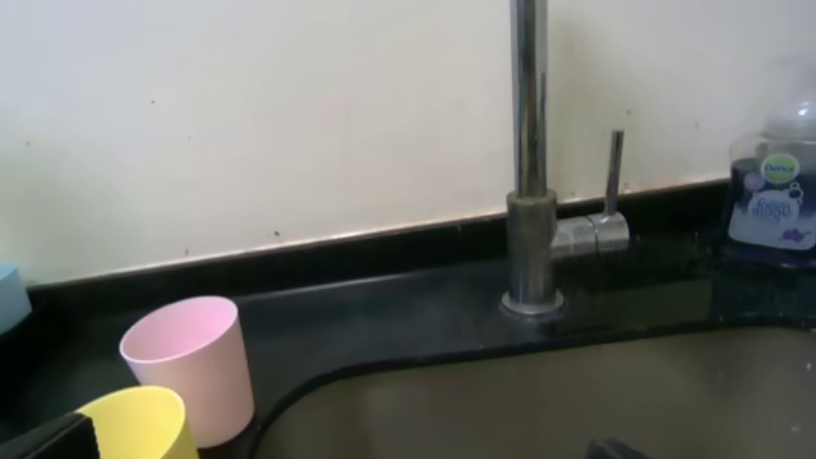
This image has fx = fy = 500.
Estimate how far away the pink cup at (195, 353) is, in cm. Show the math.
Physical size ≈ 10.2 cm
Edge pixels: (161, 307), (246, 422)
Apparent size = √((246 - 161)² + (422 - 307)²) = 143 px
Depth = focal length × physical size / apparent size = 500 × 10.2 / 143 = 35.7 cm
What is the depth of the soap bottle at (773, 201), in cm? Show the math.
Physical size ≈ 12.4 cm
Edge pixels: (773, 111), (773, 263)
Apparent size = 263 - 111 = 152 px
Depth = focal length × physical size / apparent size = 500 × 12.4 / 152 = 40.8 cm
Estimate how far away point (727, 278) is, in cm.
40.9
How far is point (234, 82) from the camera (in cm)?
46.3
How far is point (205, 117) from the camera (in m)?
0.478
